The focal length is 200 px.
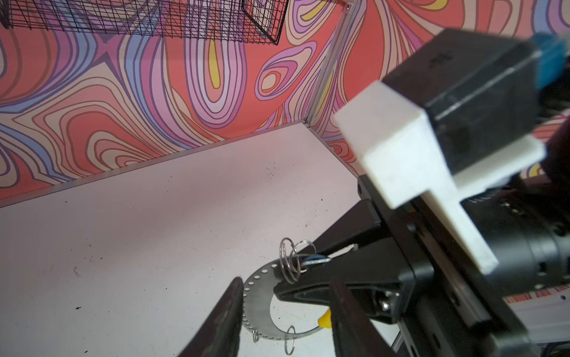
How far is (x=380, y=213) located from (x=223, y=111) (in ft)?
2.142

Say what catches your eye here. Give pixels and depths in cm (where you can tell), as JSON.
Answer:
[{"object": "blue tag", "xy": [318, 261], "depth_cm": 12.2}, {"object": "yellow segment", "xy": [324, 320]}, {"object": "keyring", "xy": [256, 336]}]

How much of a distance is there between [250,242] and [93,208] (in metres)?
0.378

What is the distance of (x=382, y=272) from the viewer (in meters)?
0.100

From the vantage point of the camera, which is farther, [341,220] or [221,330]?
[341,220]

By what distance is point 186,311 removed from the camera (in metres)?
0.401

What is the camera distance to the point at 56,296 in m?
0.366

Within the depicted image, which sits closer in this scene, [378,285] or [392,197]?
[392,197]

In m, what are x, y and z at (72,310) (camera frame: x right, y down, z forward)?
(-0.386, 0.228, 0.360)

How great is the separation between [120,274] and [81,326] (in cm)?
8.5

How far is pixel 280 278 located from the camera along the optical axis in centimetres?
13.4

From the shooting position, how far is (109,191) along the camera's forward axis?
50.5 centimetres

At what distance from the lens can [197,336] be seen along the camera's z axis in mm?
62

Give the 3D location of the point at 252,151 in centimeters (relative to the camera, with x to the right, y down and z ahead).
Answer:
(-12.4, -8.2, 72.9)

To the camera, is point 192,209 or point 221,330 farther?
point 192,209

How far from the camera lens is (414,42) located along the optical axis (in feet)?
1.888

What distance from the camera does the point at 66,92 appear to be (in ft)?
1.335

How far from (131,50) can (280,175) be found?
48.0 centimetres
